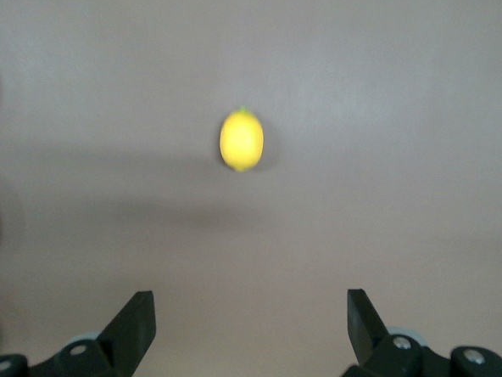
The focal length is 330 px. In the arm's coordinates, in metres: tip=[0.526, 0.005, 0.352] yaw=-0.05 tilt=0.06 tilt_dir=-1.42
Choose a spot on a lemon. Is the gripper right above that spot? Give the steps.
Lemon: pixel (242, 132)
Where the gripper would land: (261, 174)
Error right in the image ≈ -0.024 m
Error up in the image ≈ 0.067 m
Image right, in the arm's axes = (cos(yaw), sin(yaw)) = (cos(-0.05), sin(-0.05)) = (0.999, -0.050)
Image up, in the arm's axes = (-sin(yaw), cos(yaw)) = (0.050, 0.999)
Move = error right · image right + error up · image up = -0.024 · (0.999, -0.050) + 0.067 · (0.050, 0.999) = (-0.021, 0.068) m
New position = tip + move = (0.526, 0.005) + (-0.021, 0.068) = (0.505, 0.073) m
Length of the move = √((-0.021)² + 0.068²) = 0.071 m
Lined up (within 0.02 m)? 0.071 ≥ 0.02, so no
